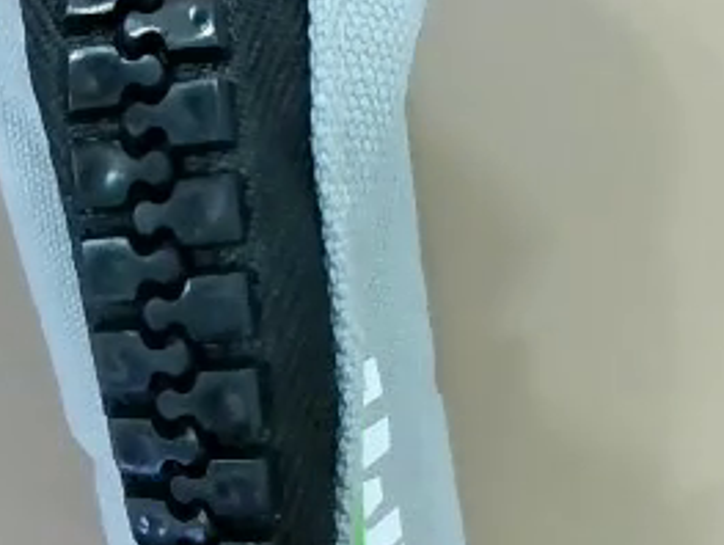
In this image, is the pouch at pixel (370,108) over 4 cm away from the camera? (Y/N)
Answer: Y
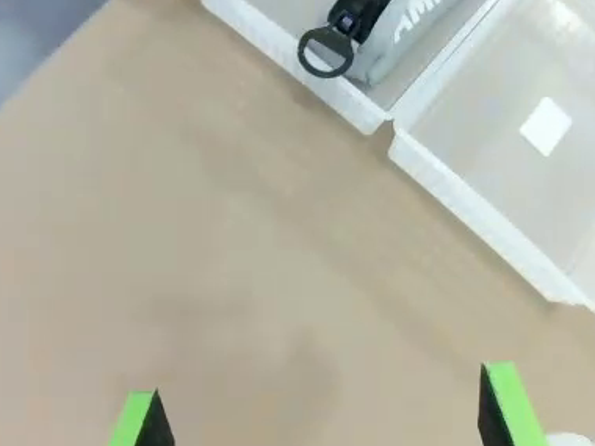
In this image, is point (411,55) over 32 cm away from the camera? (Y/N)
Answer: Y
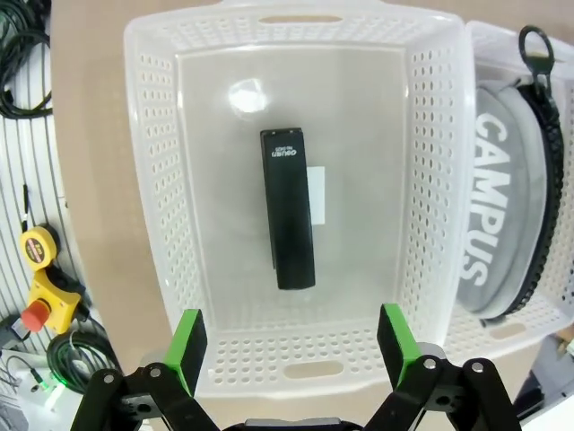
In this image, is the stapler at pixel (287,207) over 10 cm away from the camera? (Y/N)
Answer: Y
